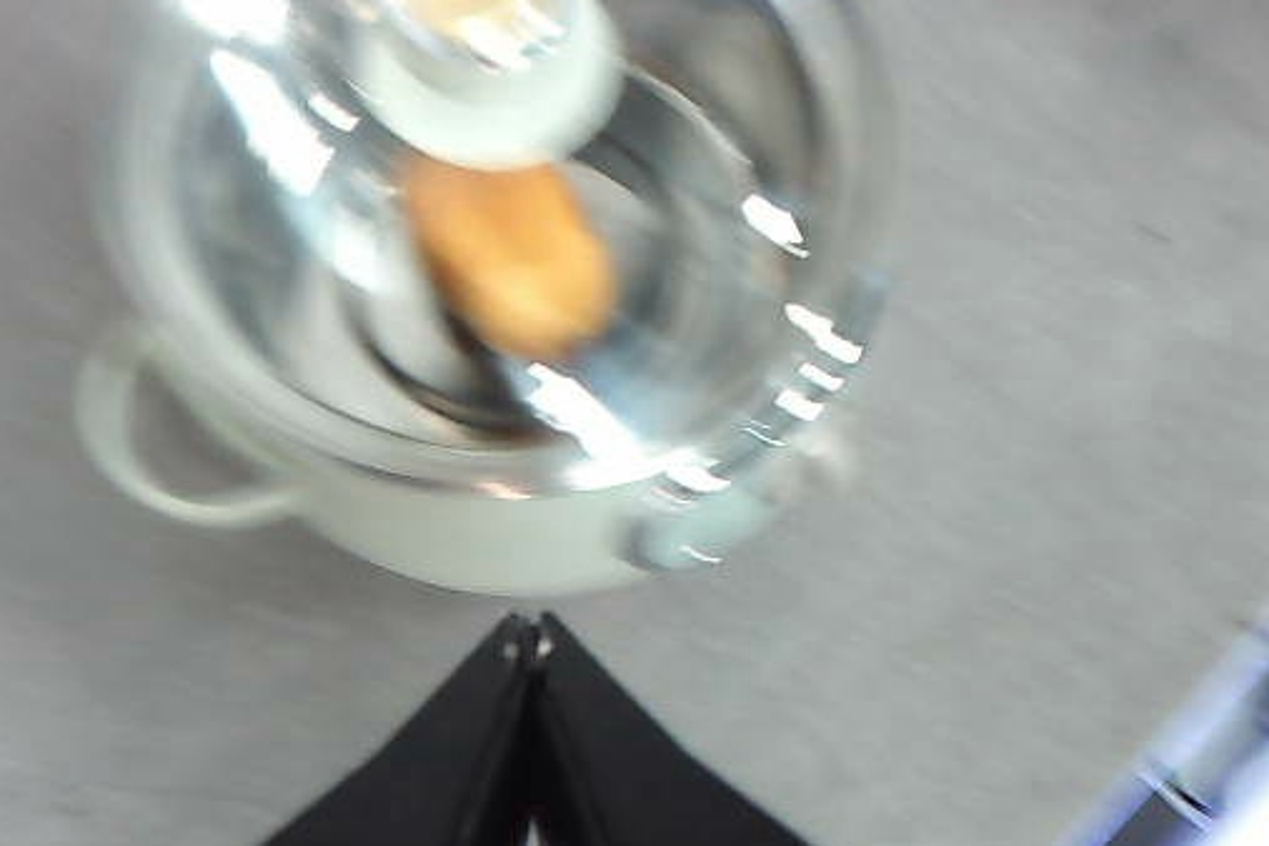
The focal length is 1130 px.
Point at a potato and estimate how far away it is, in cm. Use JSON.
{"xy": [511, 254], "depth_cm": 38.4}
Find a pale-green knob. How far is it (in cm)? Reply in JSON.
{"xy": [481, 31], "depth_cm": 29.4}
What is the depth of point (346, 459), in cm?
31.4
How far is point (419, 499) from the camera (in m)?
0.32
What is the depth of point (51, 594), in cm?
44.8
